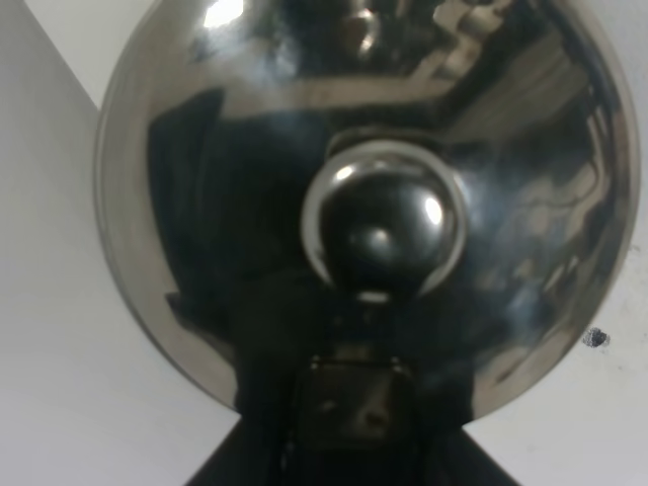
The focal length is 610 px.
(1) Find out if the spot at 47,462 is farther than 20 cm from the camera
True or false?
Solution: true
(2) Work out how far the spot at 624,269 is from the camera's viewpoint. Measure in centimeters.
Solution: 22.6 cm or so.
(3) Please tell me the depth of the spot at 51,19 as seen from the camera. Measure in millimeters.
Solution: 306 mm.
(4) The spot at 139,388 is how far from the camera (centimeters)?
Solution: It's 38.5 cm away.
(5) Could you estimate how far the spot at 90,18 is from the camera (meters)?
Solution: Roughly 0.290 m from the viewpoint.
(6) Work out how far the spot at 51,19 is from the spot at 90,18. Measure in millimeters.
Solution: Estimated: 31 mm.
